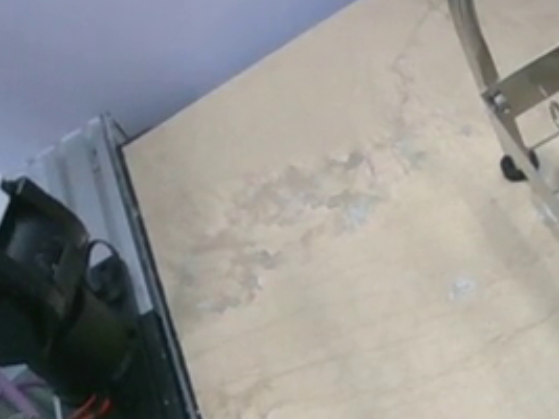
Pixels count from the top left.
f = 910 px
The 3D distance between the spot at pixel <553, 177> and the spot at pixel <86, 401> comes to 33.3 cm.
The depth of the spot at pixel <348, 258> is 59.8 cm.
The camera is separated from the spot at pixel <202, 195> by 71.7 cm.
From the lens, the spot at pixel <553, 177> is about 56.1 cm away.
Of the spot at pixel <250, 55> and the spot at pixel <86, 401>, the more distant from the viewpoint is the spot at pixel <250, 55>.
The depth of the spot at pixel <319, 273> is 60.2 cm.
